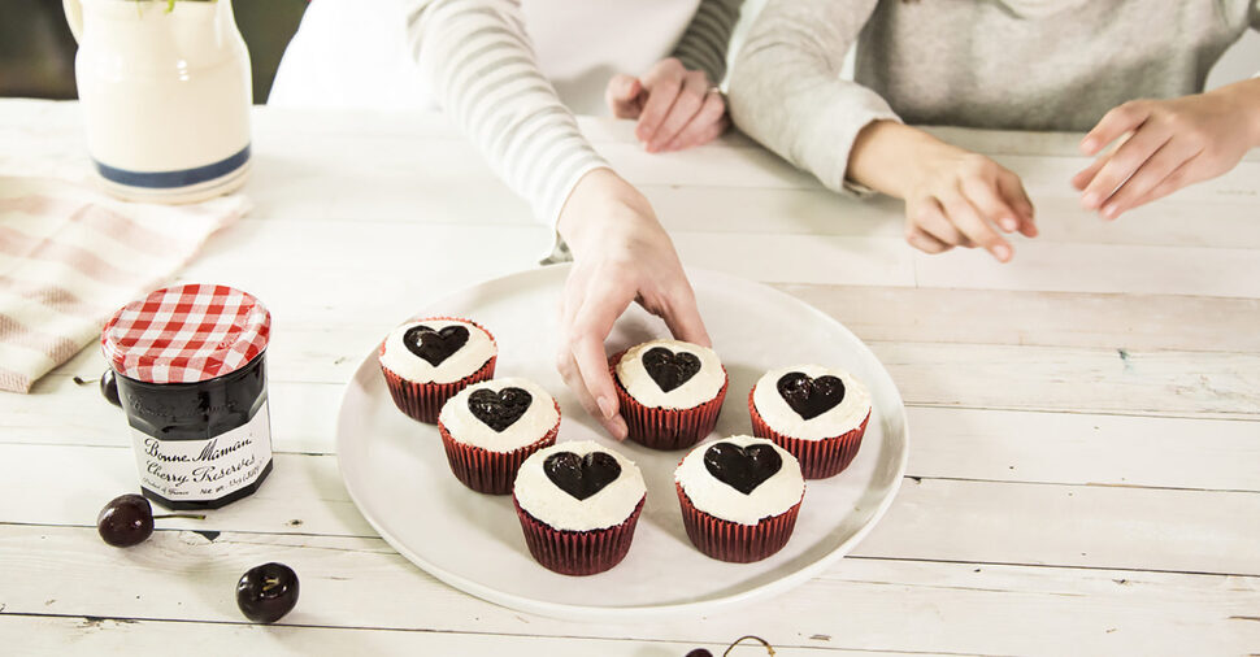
Input: Need to know the nearer one: point (327, 349) or the red gingham jar lid seen at (186, 334).
Output: the red gingham jar lid seen at (186, 334)
Input: Depth reading at the glass jam jar seen at (195, 391)? Roughly is fine.
Output: 0.69 meters
Input: At what distance from the camera does the red cupcake liner seen at (577, 544) appear? Roughly is fine.
Output: 0.70 meters
Input: Tell me if the red velvet cupcake seen at (578, 507) is beyond 0.5 meters from the camera.
Output: yes
Input: please estimate depth for point (734, 314)
Roughly is fine.
Output: 0.92 meters
